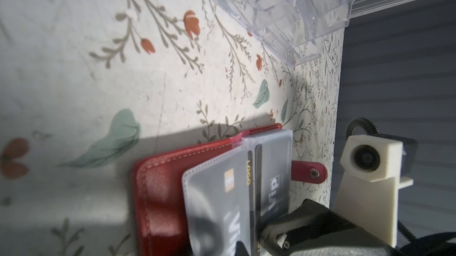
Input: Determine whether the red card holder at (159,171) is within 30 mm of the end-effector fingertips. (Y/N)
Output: N
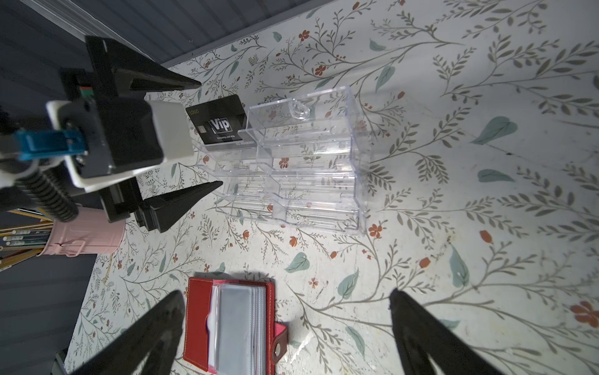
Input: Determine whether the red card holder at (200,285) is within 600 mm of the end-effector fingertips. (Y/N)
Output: Y
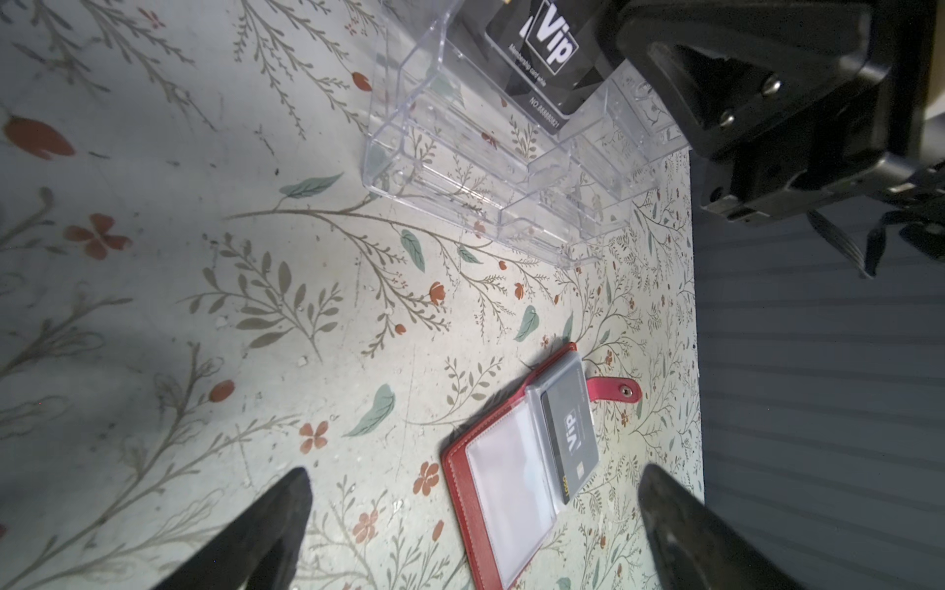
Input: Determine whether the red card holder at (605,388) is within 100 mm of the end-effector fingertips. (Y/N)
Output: N
